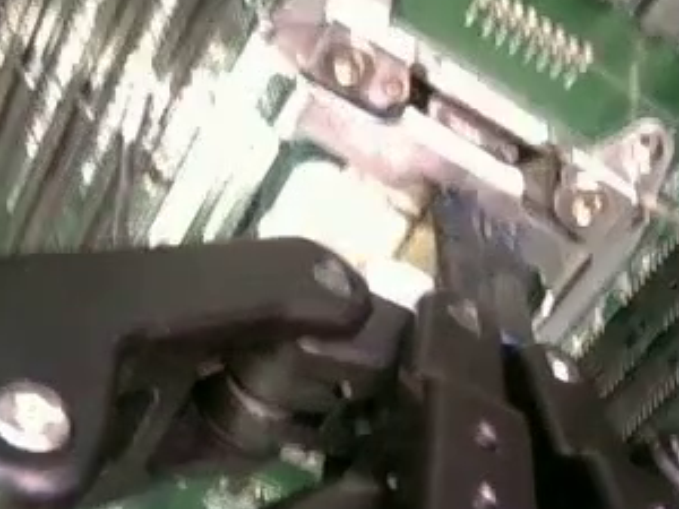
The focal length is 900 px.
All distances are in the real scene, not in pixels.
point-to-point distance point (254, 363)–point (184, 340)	0.6 in.
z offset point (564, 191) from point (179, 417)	1.7 in.
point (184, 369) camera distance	3.8 in.
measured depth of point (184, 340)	3.6 in.
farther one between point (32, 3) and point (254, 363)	Point (32, 3).
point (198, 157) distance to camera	6.1 in.
